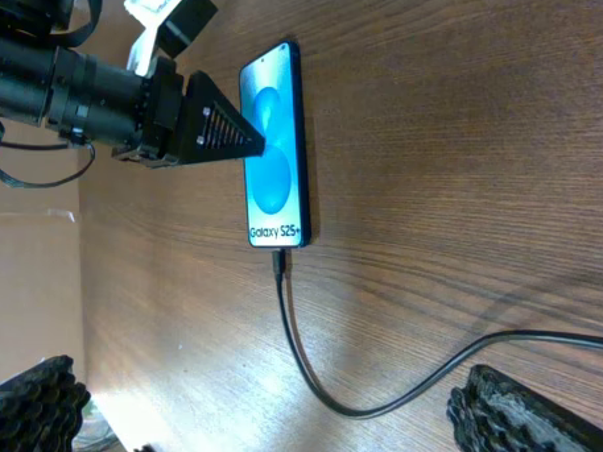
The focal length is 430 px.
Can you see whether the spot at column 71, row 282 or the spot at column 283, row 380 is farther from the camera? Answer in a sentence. Of the pair the spot at column 71, row 282 and the spot at column 283, row 380, the one farther out is the spot at column 71, row 282.
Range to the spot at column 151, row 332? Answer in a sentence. The photo places the spot at column 151, row 332 at a depth of 22.9 inches.
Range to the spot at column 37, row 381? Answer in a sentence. In this image, the depth of the spot at column 37, row 381 is roughly 3.0 inches.
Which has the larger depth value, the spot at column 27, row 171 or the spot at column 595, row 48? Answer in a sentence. Depth comparison of the spot at column 27, row 171 and the spot at column 595, row 48: the farther is the spot at column 27, row 171.
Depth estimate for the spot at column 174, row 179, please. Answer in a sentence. The estimated depth of the spot at column 174, row 179 from the camera is 19.9 inches.
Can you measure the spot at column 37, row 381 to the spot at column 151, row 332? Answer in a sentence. Taking depth into account, the spot at column 37, row 381 and the spot at column 151, row 332 are 21.4 inches apart.
